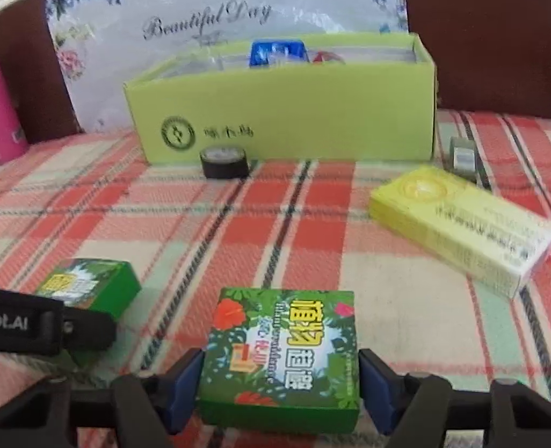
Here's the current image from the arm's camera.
Is point (240, 33) or is point (437, 436) the farther one from the camera?
Answer:
Point (240, 33)
Point (314, 345) closer than point (177, 349)? (yes/no)
Answer:
Yes
point (294, 358) further than 20 cm from cam
(yes/no)
Answer:
No
Find the distance between point (224, 124) and the camera. Round it.
Answer:
35 cm
